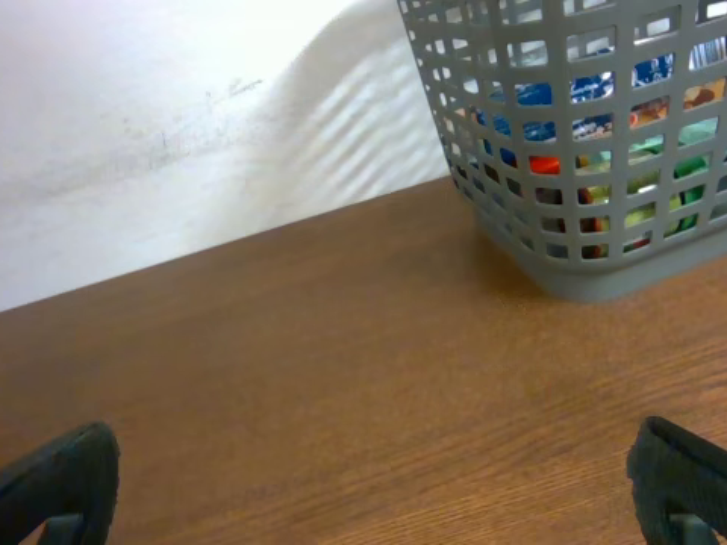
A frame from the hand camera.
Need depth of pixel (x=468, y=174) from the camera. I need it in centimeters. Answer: 42.6 centimeters.
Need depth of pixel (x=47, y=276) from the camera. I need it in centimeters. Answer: 63.0 centimeters.
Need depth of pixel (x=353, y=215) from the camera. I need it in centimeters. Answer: 60.2 centimeters.
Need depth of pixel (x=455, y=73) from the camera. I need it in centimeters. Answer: 34.8 centimeters.
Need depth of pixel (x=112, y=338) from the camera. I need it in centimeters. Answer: 51.2 centimeters.
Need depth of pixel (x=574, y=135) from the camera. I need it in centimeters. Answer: 28.5 centimeters.
